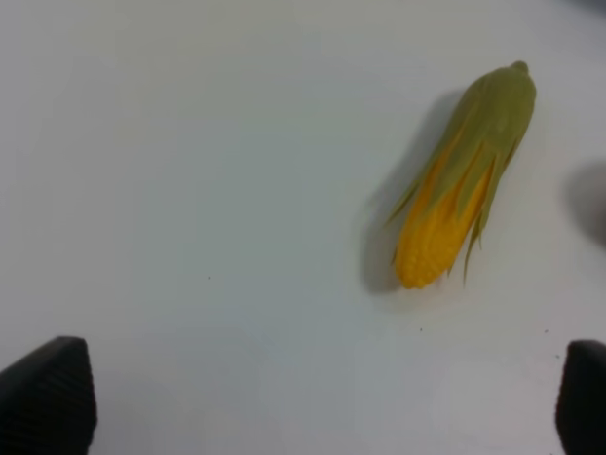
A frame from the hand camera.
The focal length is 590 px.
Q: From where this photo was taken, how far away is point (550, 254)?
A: I'd estimate 34.8 cm.
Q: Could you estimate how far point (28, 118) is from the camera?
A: Close to 33.5 cm.
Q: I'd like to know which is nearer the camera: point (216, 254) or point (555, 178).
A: Point (216, 254).
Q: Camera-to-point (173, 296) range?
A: Roughly 30.5 cm from the viewpoint.
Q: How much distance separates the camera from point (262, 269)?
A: Estimated at 31.5 cm.
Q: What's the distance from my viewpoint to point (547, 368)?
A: It's about 31.6 cm away.
